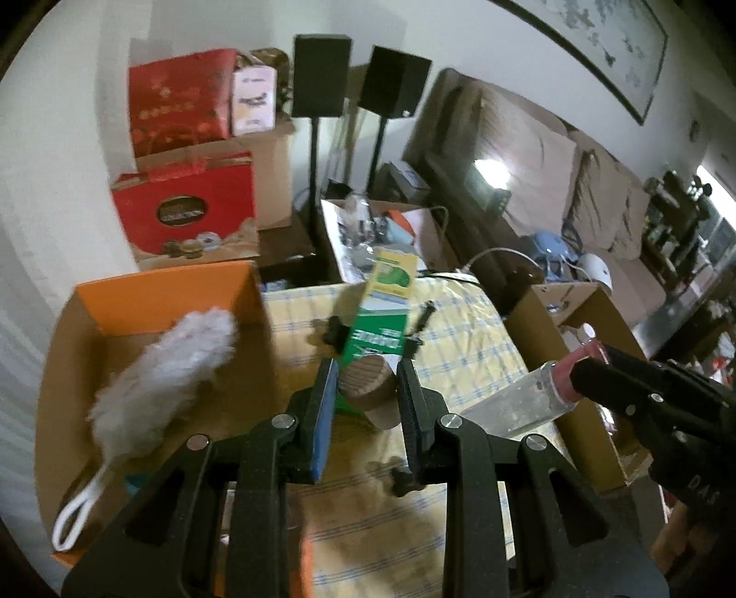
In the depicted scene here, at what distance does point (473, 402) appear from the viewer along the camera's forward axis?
0.299m

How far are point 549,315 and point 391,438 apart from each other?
280 millimetres

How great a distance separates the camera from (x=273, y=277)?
642 millimetres

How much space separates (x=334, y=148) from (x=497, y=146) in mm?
563

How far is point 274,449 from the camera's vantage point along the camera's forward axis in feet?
0.217

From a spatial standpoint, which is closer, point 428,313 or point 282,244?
point 428,313

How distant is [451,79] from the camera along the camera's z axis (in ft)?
2.270

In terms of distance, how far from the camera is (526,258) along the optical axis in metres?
0.548

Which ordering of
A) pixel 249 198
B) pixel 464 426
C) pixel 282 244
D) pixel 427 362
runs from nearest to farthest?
pixel 464 426 → pixel 427 362 → pixel 249 198 → pixel 282 244

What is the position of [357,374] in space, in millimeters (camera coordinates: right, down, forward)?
(-3, 32, 118)

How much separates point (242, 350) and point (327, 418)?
0.738ft

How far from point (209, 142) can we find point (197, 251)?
231mm

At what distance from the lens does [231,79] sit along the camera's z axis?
1.255ft

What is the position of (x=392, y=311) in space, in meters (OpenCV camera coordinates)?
(0.031, 0.014, 0.304)

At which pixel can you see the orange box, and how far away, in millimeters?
(166, 295), 247 millimeters

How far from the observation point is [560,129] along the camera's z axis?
2.255 ft

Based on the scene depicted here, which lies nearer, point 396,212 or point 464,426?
point 464,426

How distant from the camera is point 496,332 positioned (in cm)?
37.4
